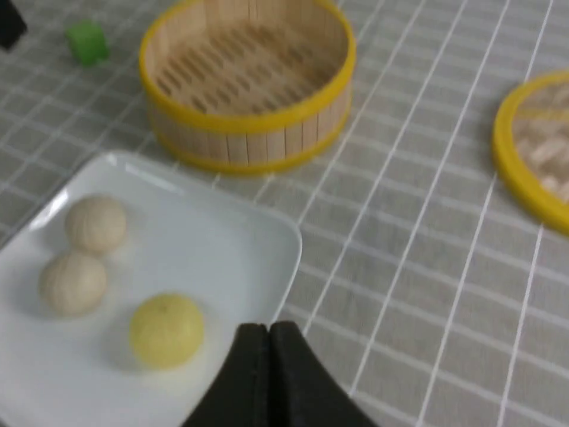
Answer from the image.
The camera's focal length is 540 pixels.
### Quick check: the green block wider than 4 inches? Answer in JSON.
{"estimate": false}

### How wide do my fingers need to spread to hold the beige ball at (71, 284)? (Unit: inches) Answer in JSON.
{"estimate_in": 2.1}

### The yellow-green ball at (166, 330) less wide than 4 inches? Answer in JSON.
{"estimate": true}

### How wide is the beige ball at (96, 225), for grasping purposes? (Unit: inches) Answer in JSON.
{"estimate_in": 2.0}

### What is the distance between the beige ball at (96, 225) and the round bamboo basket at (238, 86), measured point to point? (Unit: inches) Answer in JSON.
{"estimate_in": 8.9}

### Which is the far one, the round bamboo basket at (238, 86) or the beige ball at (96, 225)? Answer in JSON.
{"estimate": "round bamboo basket"}

